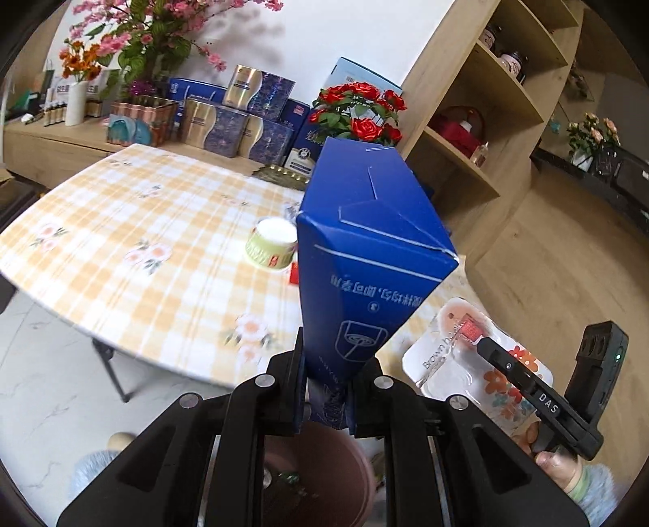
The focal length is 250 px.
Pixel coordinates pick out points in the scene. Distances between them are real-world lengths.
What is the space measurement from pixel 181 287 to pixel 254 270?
118mm

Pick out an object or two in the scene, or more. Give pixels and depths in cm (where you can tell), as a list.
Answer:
- dark maroon bin (316, 466): 41.8 cm
- tall blue carton (365, 251): 4.7 cm
- flowery card (454, 365)

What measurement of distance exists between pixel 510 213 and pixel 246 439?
1.06 metres

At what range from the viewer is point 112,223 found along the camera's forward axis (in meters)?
0.28

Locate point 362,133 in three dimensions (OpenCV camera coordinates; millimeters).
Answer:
(100, -339, 553)

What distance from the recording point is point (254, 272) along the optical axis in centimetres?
36.3

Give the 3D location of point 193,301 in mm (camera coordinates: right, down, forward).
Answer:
(-156, 39, 273)

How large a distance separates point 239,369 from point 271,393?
0.19 m

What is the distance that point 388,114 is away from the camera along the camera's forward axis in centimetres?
57.8

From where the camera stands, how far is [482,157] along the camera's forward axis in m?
0.71

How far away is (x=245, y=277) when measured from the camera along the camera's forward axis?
34.6 cm

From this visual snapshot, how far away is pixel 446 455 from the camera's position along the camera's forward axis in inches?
2.00

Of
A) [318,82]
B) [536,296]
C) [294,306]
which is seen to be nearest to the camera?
[294,306]

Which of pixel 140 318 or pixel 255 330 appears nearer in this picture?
pixel 140 318

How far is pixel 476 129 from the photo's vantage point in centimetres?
80.1

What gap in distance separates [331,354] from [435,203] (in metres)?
1.18

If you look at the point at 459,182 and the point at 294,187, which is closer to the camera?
the point at 294,187

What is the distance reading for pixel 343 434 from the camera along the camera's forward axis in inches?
14.65
